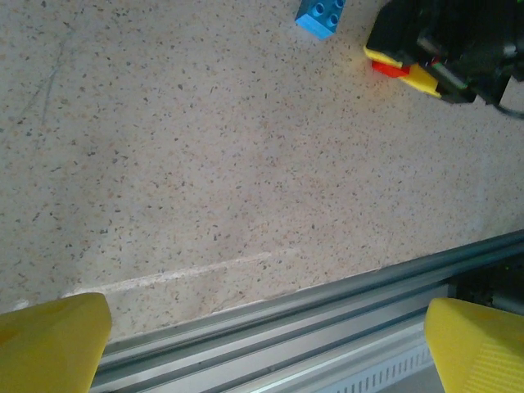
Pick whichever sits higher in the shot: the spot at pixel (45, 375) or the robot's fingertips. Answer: the robot's fingertips
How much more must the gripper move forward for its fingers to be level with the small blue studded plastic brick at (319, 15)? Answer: approximately 9.3 inches
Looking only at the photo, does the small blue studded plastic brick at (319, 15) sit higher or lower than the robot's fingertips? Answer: higher
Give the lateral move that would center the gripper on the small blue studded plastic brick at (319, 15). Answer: 1.7 inches to the right
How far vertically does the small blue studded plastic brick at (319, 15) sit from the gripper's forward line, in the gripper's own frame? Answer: 3.4 inches up
